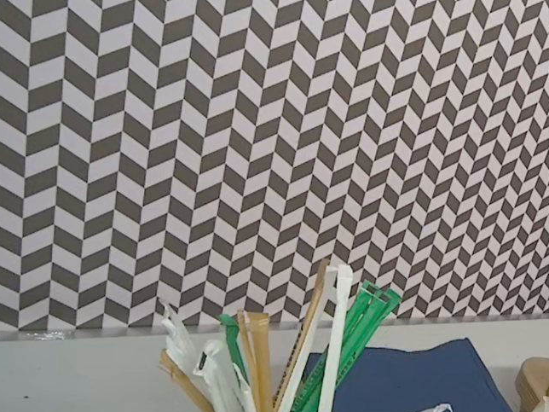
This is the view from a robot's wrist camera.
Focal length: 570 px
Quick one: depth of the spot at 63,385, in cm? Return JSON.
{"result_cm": 62.1}
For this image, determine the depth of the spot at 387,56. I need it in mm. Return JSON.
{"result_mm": 665}
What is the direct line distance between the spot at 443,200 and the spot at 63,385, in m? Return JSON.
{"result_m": 0.483}
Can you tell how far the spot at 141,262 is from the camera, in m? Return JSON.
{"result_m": 0.692}
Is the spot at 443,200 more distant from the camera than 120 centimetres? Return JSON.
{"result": false}
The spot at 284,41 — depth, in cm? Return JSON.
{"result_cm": 62.9}
